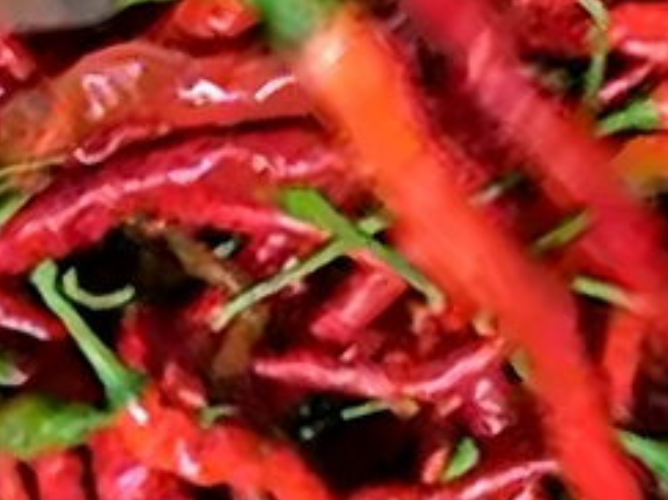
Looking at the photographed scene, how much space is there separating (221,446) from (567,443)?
0.078 meters

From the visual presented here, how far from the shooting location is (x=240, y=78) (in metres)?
0.315

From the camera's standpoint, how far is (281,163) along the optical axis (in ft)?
1.057

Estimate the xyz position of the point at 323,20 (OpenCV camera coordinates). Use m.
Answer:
(-0.002, -0.032, 0.217)

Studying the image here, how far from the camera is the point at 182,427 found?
31.5 centimetres

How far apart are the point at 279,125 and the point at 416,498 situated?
0.091 m

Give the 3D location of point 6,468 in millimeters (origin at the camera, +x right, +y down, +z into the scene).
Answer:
(-80, 53, 375)

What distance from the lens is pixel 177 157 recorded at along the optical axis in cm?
32.5

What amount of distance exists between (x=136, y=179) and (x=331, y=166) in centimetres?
4.1

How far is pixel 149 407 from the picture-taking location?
12.28 inches

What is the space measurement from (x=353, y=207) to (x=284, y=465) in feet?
0.184

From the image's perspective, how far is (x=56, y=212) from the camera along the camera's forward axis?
32.5 centimetres

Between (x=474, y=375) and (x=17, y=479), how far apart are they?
0.373ft

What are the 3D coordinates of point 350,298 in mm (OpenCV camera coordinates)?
(4, 11, 351)

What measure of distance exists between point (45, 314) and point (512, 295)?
0.478ft

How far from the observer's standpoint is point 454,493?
13.66 inches

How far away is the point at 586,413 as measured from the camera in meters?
0.270

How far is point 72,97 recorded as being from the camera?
31.3 cm
